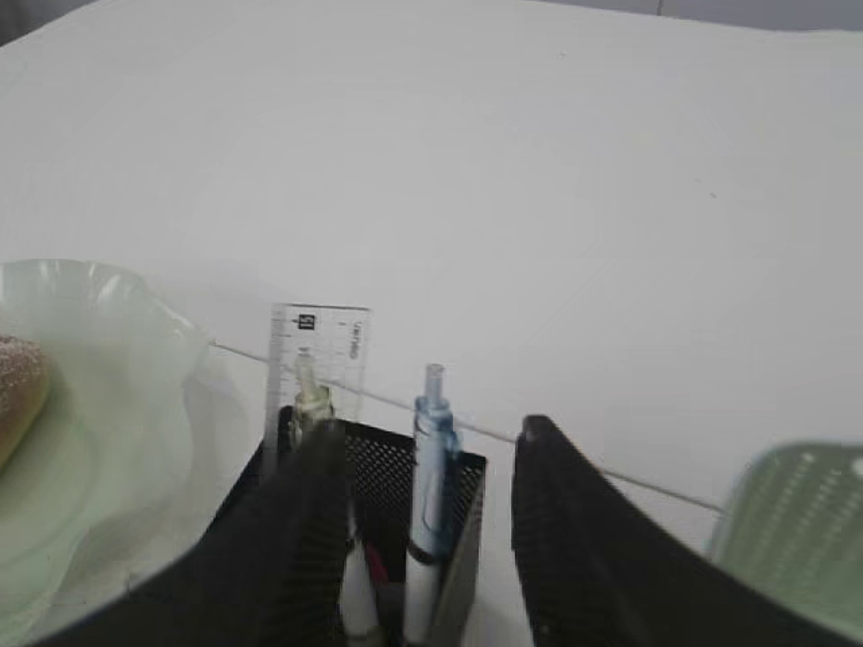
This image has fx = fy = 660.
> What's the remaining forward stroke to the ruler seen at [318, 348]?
81 millimetres
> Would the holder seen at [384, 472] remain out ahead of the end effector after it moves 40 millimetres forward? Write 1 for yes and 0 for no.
1
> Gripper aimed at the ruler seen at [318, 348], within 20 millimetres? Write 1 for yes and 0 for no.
0
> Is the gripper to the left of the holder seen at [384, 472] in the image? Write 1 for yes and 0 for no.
0
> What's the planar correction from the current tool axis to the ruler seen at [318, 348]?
left 32 millimetres, down 26 millimetres
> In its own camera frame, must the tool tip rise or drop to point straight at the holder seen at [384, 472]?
down
